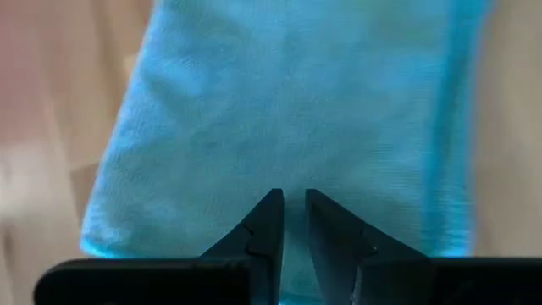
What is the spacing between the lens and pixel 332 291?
75 mm

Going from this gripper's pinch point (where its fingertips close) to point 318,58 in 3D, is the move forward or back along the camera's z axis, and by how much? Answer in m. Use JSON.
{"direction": "forward", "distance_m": 0.020}

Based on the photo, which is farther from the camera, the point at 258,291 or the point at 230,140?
the point at 230,140

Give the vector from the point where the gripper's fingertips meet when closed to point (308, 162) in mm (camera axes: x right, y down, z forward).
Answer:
(6, -16, 13)

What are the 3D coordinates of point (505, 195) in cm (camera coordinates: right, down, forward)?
(10.3, 1.8, 12.0)

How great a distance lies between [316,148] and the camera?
0.123m

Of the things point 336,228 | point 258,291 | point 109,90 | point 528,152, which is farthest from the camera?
point 109,90

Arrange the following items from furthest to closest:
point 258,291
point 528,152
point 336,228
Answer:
point 528,152 > point 336,228 > point 258,291

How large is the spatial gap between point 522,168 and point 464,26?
6.9cm

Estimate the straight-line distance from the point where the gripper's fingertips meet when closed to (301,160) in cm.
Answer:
2.1

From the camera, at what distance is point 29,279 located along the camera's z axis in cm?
13.5

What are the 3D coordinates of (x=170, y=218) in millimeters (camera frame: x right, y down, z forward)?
(-45, 28, 121)

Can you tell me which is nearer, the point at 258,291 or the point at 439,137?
the point at 258,291

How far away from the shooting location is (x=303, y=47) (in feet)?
0.428

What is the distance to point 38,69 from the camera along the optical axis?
0.480 feet

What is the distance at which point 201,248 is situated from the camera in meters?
0.118

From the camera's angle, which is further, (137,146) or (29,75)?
(29,75)

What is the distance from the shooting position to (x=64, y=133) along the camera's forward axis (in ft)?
0.463

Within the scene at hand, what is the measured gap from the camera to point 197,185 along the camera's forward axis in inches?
4.85

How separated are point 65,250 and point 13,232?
30 millimetres

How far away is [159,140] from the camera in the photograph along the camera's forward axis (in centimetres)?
12.5

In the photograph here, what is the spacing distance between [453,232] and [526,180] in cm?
4.1

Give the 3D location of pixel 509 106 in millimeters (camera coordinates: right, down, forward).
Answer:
(108, -22, 124)

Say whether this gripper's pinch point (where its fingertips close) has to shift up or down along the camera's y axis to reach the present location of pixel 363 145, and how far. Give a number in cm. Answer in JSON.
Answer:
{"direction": "up", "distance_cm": 2.3}

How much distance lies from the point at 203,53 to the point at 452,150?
12.2cm

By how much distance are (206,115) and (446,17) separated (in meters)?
0.120

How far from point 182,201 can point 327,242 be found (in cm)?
7.2
